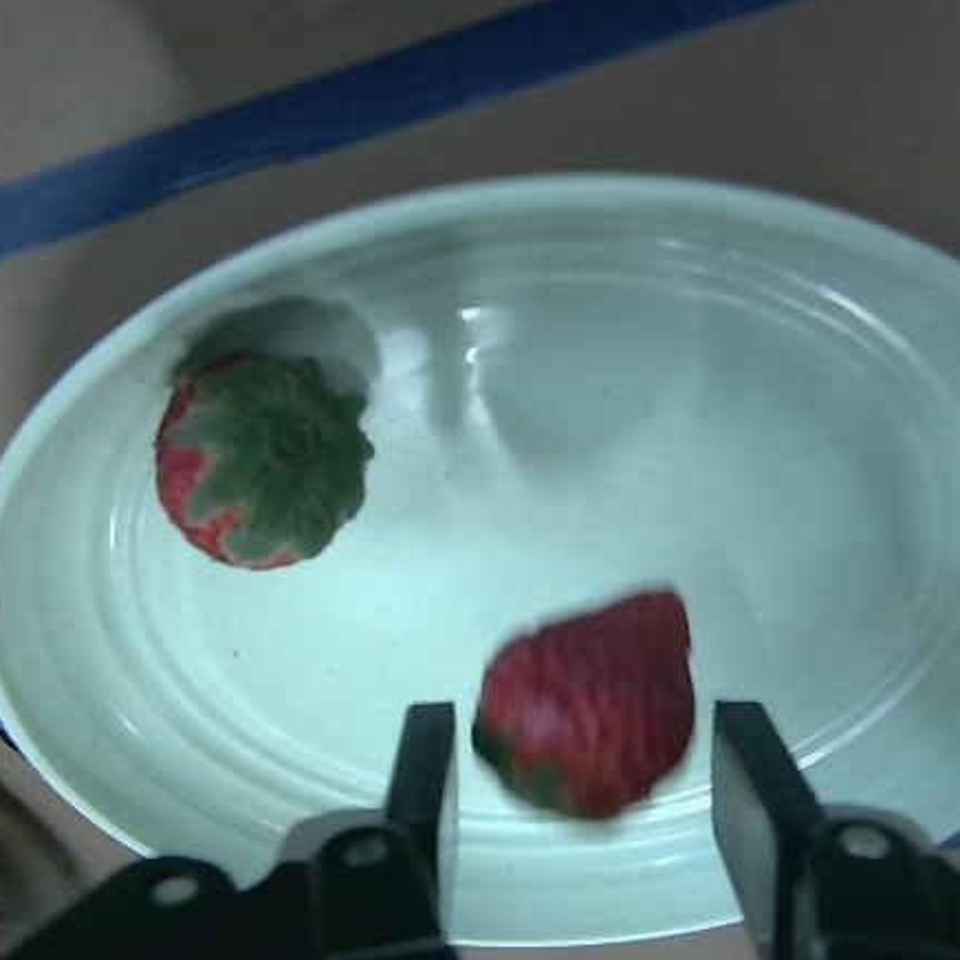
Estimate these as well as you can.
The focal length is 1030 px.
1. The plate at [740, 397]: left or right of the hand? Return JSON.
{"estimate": "right"}
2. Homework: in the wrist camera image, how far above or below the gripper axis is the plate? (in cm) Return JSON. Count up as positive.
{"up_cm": 5}
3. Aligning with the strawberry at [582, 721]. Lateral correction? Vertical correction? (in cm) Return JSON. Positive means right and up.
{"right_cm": 0, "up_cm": 1}
